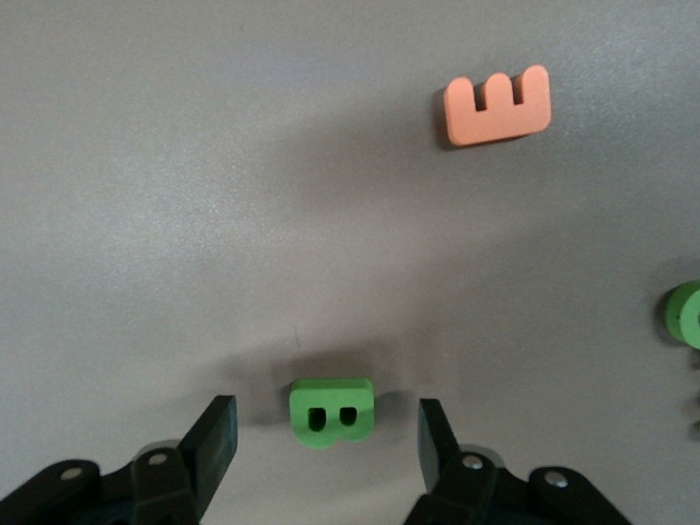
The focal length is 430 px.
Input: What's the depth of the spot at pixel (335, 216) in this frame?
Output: approx. 5.9 inches
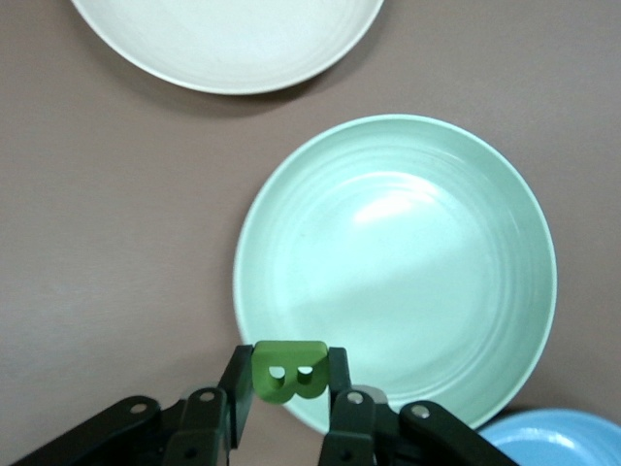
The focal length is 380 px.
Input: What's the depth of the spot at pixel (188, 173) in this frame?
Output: approx. 9.3 inches
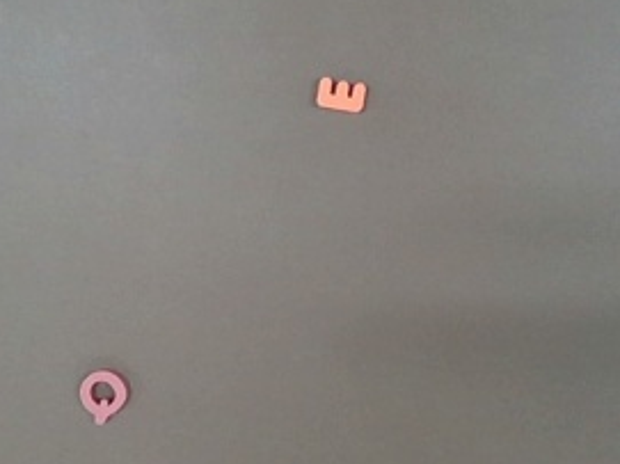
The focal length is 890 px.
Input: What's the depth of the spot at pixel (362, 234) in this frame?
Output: approx. 24.7 inches
